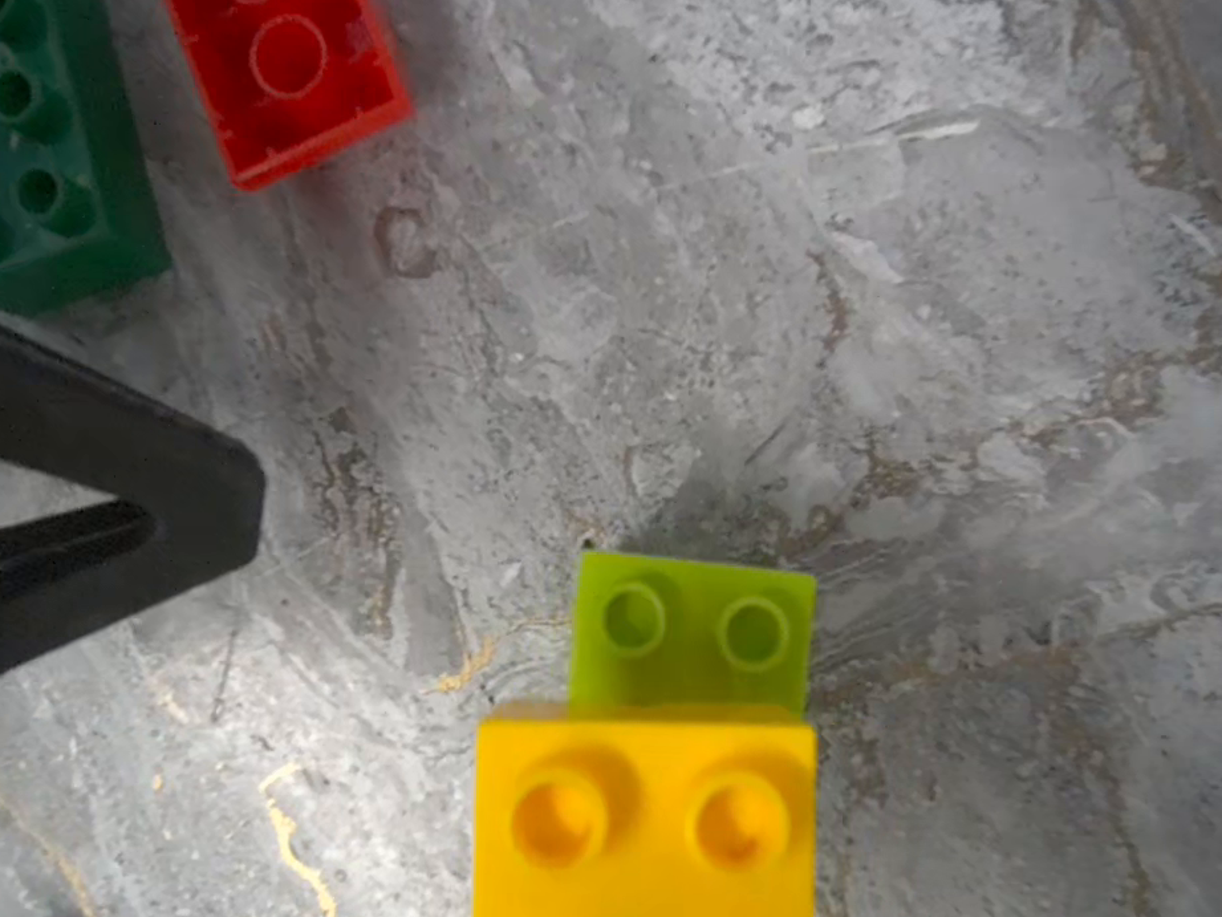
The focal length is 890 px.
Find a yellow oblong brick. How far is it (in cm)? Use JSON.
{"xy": [646, 880], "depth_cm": 8.1}
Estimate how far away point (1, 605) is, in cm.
11.5
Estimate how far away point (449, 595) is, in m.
0.169
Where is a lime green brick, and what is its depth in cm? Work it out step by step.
Pixel: (694, 634)
Opposite edges: (574, 631), (810, 656)
Span in the image = √((810 - 574)² + (656 - 631)²) = 237 px
Physical span ≈ 3.2 cm
Distance from the camera = focal length × physical span / span in the image = 890 × 3.2 / 237 = 12.0 cm
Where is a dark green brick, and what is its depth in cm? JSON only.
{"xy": [3, 80], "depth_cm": 14.9}
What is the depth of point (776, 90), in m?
0.165
